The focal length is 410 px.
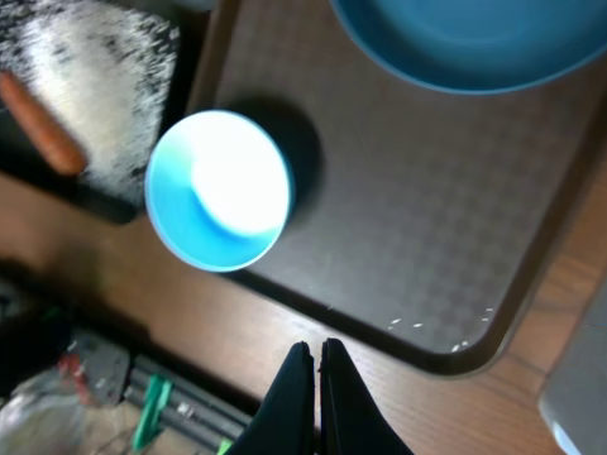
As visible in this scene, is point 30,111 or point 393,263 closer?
point 393,263

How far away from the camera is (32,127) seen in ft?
1.25

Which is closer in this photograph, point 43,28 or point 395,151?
point 395,151

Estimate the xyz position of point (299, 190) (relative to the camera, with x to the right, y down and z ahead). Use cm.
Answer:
(-0.3, -3.1, 33.8)

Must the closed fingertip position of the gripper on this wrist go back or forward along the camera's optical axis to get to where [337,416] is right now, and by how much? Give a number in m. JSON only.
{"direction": "back", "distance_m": 0.034}

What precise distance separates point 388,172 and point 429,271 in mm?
82

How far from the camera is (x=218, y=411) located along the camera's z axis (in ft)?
1.24

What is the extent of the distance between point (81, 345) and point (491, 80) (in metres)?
0.42

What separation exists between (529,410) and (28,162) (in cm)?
51.2

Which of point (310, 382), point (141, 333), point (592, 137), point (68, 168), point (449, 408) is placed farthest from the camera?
point (141, 333)

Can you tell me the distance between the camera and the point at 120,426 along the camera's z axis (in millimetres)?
408

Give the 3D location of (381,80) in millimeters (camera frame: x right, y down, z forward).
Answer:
(59, -111, 306)

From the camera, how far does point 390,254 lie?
323 millimetres

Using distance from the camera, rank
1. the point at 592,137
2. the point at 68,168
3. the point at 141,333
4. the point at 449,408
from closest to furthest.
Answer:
1. the point at 592,137
2. the point at 449,408
3. the point at 68,168
4. the point at 141,333

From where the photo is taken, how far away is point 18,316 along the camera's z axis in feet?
1.31

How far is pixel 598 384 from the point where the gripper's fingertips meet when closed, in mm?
242

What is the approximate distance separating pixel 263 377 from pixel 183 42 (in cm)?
30.3

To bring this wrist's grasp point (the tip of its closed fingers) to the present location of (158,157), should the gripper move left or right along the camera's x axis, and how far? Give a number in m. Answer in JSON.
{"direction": "left", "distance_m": 0.114}

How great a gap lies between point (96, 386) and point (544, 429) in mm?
396

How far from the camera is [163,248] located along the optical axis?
39.1 centimetres

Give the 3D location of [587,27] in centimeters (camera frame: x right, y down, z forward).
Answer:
(17.7, -12.5, 25.1)

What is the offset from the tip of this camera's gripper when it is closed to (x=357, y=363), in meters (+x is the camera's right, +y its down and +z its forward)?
(0.045, 0.081, 0.254)

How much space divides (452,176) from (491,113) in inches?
2.01

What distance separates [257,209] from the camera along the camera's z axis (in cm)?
35.0

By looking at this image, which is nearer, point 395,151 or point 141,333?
point 395,151

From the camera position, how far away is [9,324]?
0.38m

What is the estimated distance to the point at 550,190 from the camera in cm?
28.3
